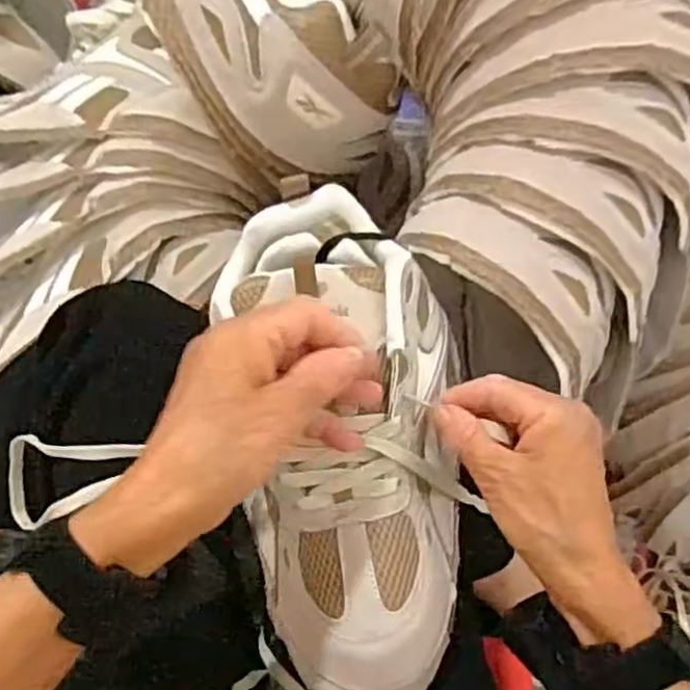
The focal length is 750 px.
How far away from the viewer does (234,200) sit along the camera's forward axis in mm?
511

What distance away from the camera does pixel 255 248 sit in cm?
43.9

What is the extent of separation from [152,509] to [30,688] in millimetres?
82

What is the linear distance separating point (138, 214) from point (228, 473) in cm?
26.6

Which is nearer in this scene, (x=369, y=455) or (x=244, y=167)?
(x=369, y=455)

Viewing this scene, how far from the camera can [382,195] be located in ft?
1.975

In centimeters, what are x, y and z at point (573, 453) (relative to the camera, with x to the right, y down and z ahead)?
(10.1, 5.2, 34.1)

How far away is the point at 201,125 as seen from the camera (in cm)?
49.8

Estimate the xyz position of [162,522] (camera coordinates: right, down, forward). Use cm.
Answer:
(-6.9, 6.8, 27.2)

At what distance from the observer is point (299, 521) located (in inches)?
14.93

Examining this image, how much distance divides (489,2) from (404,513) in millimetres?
258

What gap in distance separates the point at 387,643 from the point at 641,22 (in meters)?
0.326

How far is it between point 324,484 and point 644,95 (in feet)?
0.829

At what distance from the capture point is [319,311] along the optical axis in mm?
332

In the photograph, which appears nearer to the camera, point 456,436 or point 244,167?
point 456,436

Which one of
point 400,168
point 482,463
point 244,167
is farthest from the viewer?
point 400,168

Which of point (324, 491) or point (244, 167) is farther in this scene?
point (244, 167)

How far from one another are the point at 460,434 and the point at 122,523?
0.171 meters

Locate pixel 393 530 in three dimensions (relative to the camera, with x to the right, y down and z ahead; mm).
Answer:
(24, 96, 371)

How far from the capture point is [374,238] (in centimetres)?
44.4

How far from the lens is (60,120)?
20.30 inches

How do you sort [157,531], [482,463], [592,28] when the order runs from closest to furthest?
[157,531]
[482,463]
[592,28]

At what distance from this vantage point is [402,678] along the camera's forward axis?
1.167 ft
